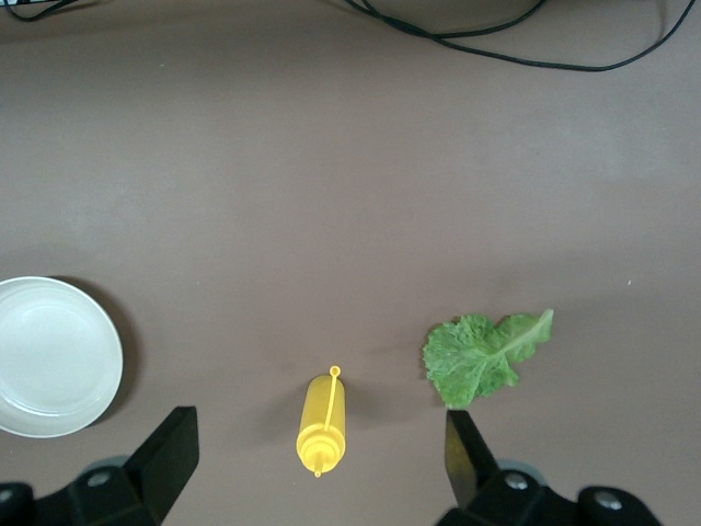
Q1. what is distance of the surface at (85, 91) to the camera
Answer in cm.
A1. 50.3 cm

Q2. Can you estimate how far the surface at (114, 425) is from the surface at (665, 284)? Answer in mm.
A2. 744 mm

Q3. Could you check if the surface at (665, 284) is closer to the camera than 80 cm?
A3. yes

